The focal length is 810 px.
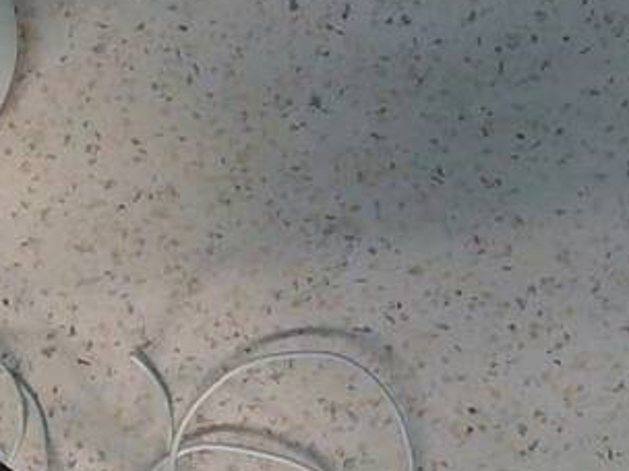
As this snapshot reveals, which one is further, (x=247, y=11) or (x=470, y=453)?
(x=247, y=11)

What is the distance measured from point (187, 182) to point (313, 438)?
0.279 ft

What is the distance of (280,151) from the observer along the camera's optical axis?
243 millimetres

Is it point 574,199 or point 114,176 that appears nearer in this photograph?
point 574,199

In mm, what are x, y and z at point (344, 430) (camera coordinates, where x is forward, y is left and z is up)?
(225, -9, -55)

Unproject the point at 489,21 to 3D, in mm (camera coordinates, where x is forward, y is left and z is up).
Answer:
(237, -50, 61)

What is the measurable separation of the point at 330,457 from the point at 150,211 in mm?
91

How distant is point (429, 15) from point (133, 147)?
0.096 m

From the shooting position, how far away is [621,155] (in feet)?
0.733

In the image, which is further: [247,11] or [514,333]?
[247,11]

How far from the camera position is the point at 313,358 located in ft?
0.758

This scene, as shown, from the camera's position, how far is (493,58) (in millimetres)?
235

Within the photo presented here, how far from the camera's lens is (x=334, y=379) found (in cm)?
22.9

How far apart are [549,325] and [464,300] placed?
24 mm

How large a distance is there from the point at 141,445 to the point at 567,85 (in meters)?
0.161

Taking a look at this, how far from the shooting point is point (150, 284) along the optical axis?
0.802ft

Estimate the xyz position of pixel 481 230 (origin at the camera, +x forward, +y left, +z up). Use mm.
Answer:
(228, -47, 1)

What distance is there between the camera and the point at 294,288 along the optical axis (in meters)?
0.235

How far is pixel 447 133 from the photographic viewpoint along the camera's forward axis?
0.234 m

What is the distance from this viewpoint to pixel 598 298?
8.58 inches

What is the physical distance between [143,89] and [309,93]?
0.169 feet
